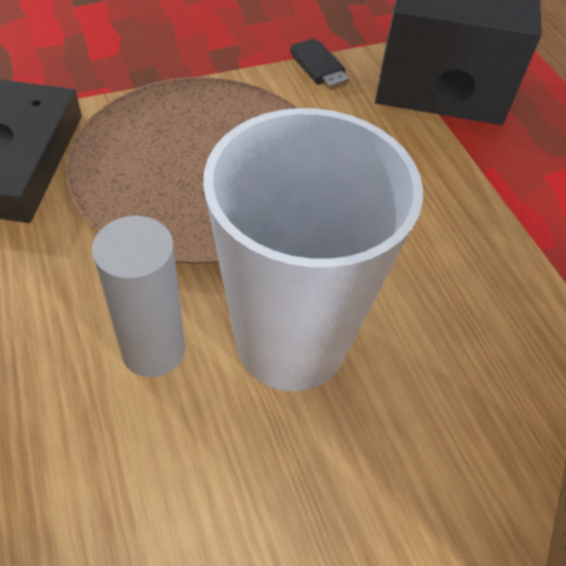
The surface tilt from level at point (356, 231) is 84°.
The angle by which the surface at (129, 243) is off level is 0°.
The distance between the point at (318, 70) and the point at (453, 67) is 8.0 cm.
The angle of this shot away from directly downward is 36°.
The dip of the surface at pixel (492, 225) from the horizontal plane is 0°.
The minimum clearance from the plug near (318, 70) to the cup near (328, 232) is 15.0 cm.
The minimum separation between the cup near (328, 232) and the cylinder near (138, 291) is 1.5 cm.
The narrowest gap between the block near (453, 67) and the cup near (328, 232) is 14.2 cm.
